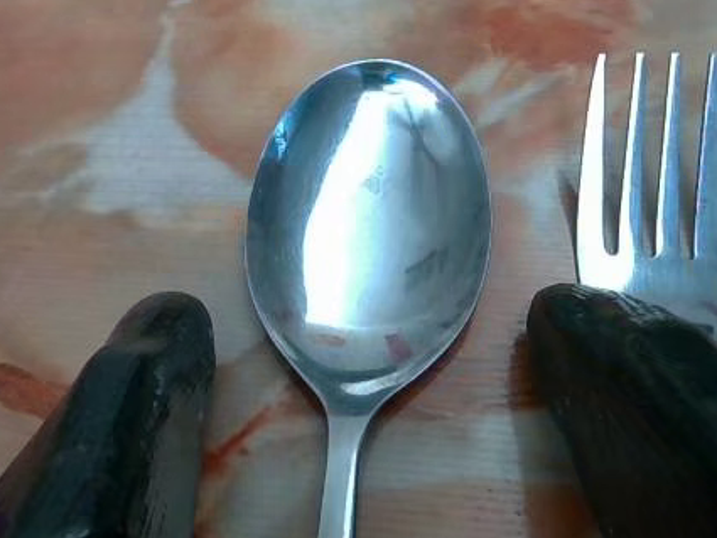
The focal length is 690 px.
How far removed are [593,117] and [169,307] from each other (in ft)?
0.265

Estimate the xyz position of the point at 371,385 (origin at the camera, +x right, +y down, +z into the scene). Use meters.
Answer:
(0.002, 0.017, 0.099)

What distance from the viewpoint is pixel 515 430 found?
0.325 feet

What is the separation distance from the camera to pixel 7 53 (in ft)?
0.486

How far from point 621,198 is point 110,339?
0.084 metres

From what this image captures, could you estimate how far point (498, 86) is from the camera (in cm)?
13.6

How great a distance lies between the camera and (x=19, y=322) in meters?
0.111

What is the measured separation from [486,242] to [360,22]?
66 mm

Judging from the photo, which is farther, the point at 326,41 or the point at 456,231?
the point at 326,41

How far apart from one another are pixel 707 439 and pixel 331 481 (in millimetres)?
47

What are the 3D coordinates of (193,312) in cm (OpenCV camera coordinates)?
(-2.4, 0.6, 9.8)

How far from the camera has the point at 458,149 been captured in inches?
4.45

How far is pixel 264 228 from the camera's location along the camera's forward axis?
0.357 feet

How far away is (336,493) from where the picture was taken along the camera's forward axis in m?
0.092

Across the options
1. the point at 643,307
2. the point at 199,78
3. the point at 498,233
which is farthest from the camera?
the point at 199,78

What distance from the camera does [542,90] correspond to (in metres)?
0.135

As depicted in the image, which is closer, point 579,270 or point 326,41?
point 579,270

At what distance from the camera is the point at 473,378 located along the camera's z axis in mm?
103

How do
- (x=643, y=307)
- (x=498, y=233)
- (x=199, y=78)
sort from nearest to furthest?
1. (x=643, y=307)
2. (x=498, y=233)
3. (x=199, y=78)

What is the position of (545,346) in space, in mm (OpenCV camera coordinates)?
(27, 11, 102)

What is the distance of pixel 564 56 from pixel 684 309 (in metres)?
0.060

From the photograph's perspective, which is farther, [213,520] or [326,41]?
[326,41]

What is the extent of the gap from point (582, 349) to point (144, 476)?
0.056 metres
